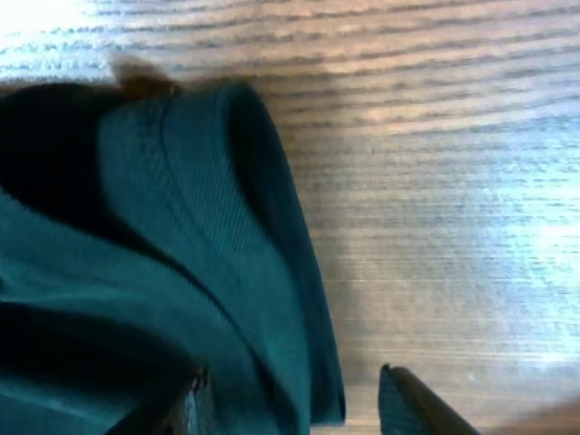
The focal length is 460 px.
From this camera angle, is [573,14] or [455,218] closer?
[573,14]

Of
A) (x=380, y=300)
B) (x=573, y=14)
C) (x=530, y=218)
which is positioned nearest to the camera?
(x=573, y=14)

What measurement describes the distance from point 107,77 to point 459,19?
8.2cm

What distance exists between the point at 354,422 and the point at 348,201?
0.103 meters

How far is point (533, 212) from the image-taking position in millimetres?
121

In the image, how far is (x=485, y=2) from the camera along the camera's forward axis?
9.4 centimetres

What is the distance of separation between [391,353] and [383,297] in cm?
2.6

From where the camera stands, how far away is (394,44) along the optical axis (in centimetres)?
10.1

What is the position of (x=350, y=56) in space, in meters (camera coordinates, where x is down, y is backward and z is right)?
(-0.036, -0.103, 0.014)

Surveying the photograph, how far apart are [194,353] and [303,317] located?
37mm

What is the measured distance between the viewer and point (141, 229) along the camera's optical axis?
0.361 feet

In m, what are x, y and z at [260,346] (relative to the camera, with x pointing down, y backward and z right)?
(0.035, -0.127, -0.008)

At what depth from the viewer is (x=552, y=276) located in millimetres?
132

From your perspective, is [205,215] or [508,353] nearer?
[205,215]

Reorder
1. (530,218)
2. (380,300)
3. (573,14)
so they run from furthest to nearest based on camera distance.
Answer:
(380,300), (530,218), (573,14)

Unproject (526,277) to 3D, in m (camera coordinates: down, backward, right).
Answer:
(0.018, -0.133, 0.069)

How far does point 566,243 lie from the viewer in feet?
0.410

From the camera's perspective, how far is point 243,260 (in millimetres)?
111

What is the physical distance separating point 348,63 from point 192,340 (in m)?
0.086

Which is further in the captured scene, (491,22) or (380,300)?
(380,300)

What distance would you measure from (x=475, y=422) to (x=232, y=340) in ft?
0.353

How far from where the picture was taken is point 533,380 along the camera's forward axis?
157mm

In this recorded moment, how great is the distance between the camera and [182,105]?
0.099 metres
